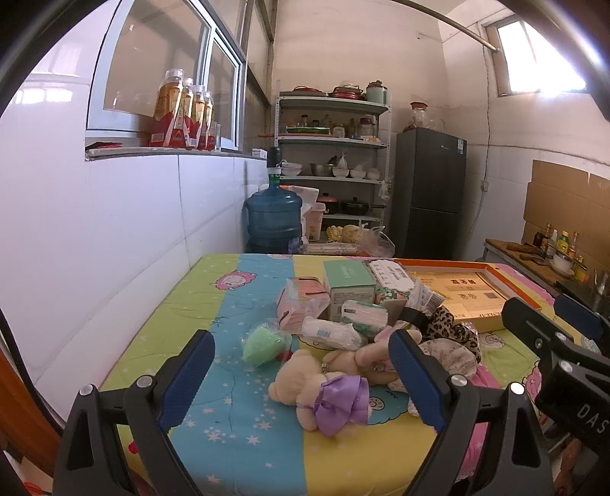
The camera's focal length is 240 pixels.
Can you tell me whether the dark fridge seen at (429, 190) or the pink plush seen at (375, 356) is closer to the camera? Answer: The pink plush
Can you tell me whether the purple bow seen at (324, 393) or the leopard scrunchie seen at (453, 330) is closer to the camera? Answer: The purple bow
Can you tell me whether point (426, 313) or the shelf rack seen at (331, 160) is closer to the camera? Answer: Point (426, 313)
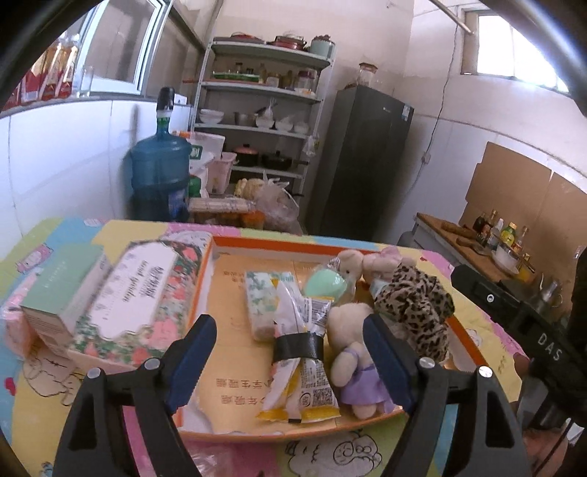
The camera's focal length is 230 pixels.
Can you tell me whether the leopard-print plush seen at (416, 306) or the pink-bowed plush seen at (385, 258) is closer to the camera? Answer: The leopard-print plush
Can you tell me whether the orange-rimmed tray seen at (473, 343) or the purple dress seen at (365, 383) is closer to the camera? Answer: The purple dress
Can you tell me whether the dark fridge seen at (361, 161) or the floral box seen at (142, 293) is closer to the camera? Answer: The floral box
